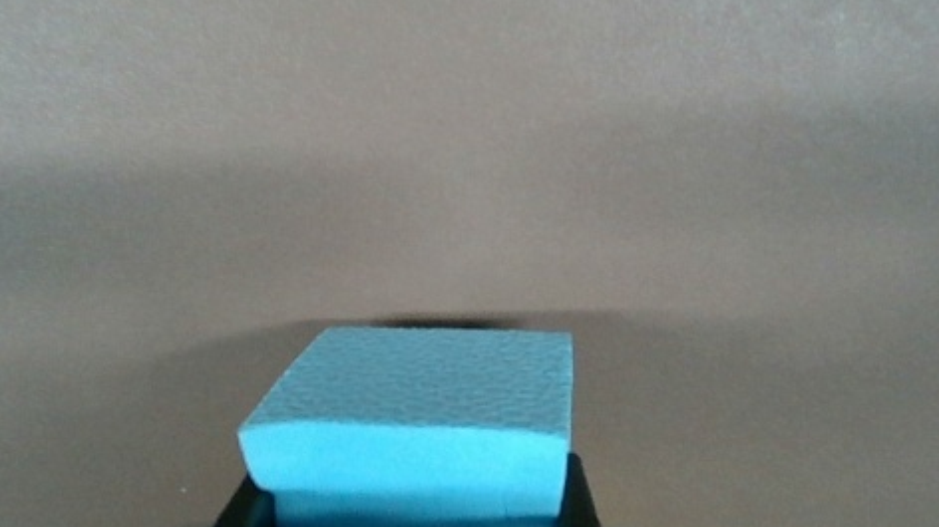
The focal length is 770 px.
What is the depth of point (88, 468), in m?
0.21
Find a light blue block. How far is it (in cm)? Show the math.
Location: (406, 448)
Edge pixels: (277, 510), (558, 510)
Size in pixels = 558 - 277 = 281 px
True size ≈ 4.9 cm
Distance = focal length × true size / size in pixels = 770 × 4.9 / 281 = 13.4 cm
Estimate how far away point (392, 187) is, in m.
0.20
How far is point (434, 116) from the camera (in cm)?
19.9
